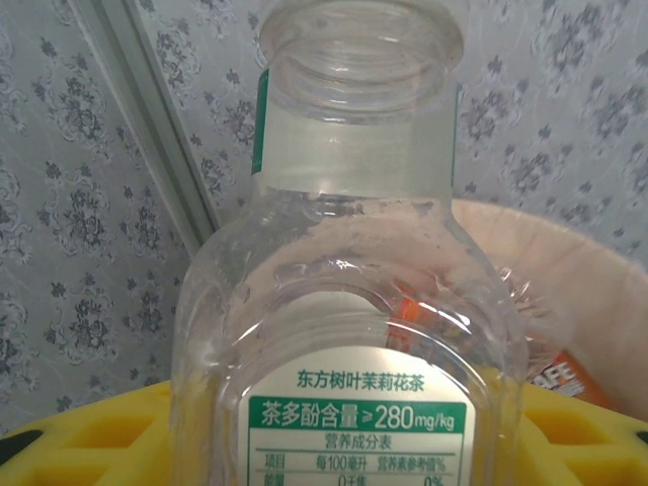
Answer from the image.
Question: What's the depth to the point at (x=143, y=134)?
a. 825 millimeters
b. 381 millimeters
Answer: b

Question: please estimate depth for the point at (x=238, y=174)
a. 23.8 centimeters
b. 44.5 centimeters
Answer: b

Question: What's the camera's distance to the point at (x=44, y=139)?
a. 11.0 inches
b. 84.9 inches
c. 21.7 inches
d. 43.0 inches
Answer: a

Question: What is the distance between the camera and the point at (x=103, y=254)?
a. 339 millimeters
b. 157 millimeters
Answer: a

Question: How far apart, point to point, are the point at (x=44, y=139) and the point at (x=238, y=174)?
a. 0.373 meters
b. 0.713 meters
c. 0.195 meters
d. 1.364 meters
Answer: c

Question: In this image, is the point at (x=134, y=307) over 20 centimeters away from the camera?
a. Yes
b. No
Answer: a

